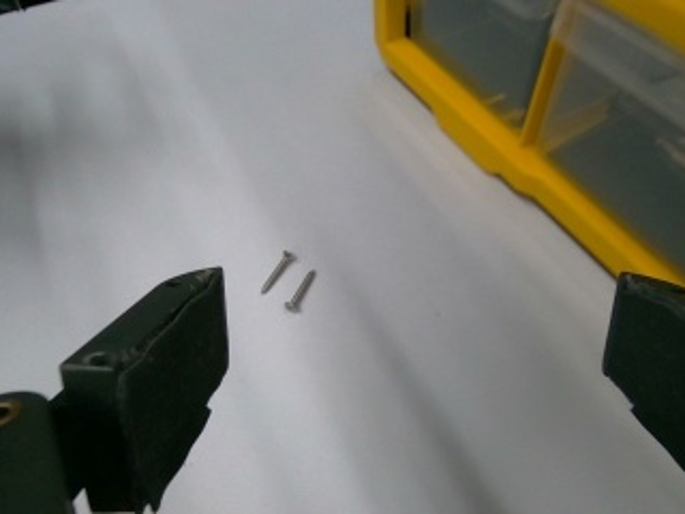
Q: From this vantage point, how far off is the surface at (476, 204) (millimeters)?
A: I'd say 250 millimeters.
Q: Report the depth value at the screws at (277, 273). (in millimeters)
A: Maybe 239 millimeters.
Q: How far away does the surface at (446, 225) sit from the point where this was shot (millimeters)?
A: That's 244 millimeters.
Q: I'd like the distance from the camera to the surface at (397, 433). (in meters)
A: Approximately 0.190 meters.
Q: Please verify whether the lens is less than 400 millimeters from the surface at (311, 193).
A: Yes.
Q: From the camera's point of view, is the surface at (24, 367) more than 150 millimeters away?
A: Yes.
